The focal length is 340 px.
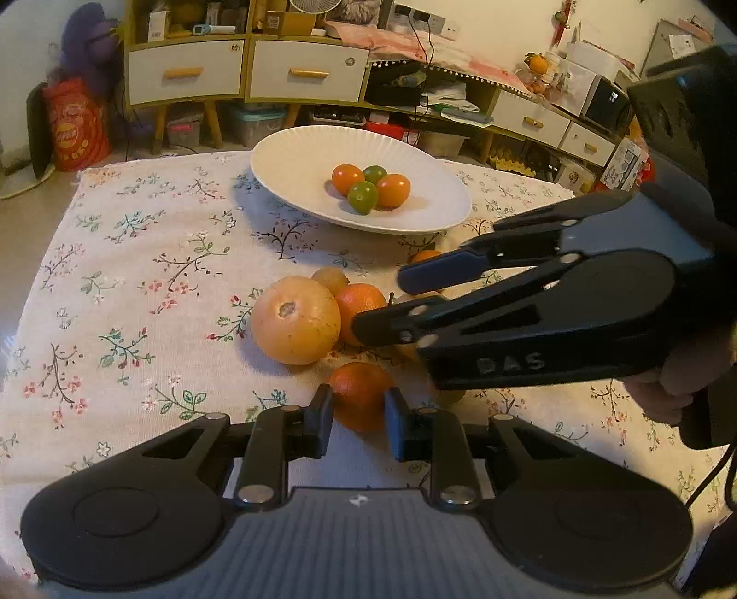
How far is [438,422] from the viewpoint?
9.8cm

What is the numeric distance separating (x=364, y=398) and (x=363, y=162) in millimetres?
292

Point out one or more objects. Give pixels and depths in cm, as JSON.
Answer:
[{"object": "large yellow-orange fruit", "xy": [294, 319], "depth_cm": 17.9}, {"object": "floral cloth", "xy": [139, 259], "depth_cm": 22.3}, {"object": "white plate", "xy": [285, 170], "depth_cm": 30.3}]

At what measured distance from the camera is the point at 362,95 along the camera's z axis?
988mm

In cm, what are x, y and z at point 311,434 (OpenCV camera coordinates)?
(-1.5, 3.9, 10.6)

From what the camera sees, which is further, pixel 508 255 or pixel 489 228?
pixel 489 228

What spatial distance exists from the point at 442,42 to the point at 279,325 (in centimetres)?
141.4

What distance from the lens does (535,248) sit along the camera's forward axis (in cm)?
15.2

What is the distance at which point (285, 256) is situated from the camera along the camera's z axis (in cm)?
26.3

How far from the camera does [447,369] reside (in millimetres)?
110

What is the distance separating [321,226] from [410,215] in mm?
83

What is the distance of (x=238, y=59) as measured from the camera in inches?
30.35

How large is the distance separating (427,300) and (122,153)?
129.7cm

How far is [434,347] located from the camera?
0.353 feet

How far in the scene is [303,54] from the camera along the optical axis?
2.694ft

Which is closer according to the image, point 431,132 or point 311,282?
point 311,282

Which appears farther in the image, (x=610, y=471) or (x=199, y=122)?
(x=199, y=122)

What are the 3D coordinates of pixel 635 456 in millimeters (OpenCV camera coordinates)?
(226, 115, 192)
